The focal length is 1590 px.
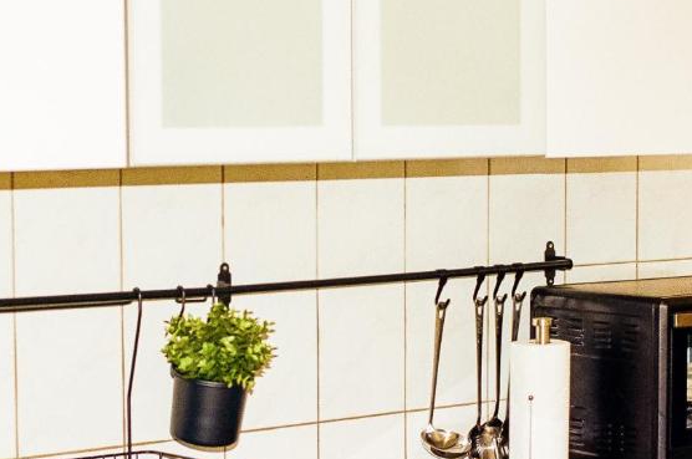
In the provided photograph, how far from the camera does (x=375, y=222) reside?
2.81m

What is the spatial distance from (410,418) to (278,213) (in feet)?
1.55

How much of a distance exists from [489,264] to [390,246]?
9.4 inches

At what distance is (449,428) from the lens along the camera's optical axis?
9.63ft

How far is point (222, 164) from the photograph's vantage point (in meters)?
2.29

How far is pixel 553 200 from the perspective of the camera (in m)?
3.06

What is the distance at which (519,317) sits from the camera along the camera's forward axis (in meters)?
3.00

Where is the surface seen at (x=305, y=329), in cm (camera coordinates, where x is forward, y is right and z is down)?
(272, -7, 17)

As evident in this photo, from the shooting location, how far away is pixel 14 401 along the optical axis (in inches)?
94.6

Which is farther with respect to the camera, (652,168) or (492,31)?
(652,168)

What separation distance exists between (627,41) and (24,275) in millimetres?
1056

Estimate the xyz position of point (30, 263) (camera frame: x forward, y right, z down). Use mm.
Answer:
(2414, -484, 51)

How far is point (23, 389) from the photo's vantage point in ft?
7.92

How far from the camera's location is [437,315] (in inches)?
113

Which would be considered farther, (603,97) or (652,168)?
(652,168)

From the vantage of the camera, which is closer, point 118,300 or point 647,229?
point 118,300

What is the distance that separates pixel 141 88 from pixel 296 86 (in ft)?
0.85

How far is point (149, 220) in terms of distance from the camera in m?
2.54

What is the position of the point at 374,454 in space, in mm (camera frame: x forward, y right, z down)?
(2826, 50, 401)

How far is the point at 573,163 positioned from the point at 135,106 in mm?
1188

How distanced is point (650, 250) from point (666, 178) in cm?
15
